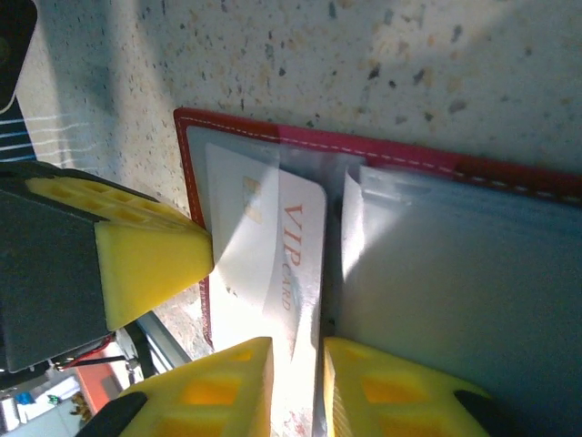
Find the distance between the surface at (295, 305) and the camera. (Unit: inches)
3.9

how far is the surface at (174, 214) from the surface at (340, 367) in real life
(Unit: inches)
3.6

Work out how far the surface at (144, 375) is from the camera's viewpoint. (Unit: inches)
12.7

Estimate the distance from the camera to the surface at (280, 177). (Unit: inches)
3.5

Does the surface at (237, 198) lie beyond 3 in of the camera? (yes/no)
yes

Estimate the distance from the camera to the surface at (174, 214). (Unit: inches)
5.4

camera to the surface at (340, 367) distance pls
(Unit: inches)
2.8

